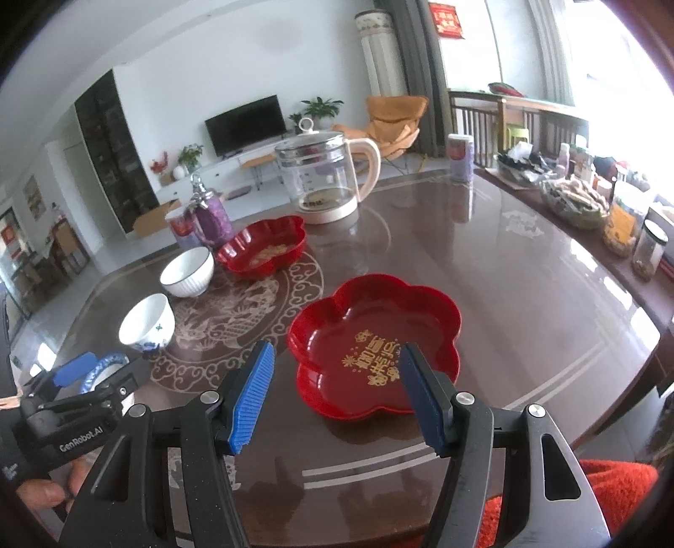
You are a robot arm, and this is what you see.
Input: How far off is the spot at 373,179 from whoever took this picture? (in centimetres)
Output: 54.4 cm
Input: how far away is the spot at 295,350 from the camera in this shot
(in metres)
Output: 0.261 m
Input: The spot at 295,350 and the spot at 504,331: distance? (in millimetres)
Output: 243 mm
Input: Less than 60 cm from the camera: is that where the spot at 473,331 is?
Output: Yes
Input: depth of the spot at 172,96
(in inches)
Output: 79.2 in
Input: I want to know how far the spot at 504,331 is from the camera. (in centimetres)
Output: 25.8 cm
